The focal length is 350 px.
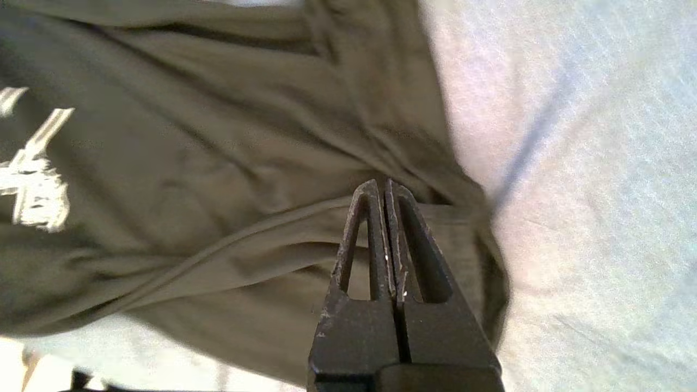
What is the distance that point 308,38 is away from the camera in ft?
0.705

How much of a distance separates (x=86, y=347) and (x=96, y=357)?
12 mm

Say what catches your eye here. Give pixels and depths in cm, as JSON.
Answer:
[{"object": "garment", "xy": [218, 179], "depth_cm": 23.3}]

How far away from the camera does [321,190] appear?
23.5 cm

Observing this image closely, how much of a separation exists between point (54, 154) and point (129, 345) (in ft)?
0.508

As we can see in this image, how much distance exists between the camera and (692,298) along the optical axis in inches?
8.94

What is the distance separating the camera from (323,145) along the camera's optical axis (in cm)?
22.9

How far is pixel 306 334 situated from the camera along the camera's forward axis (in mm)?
258

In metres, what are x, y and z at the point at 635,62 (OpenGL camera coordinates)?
(0.169, 0.080, -0.203)

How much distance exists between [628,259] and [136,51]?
34.9 cm

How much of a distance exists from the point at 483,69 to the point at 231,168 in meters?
0.171

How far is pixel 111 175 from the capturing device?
0.787ft

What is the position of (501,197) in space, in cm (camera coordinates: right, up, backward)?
(10.1, 0.0, -22.9)

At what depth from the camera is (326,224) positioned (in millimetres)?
235

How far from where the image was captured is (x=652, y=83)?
0.204 metres

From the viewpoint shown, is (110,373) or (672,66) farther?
(110,373)
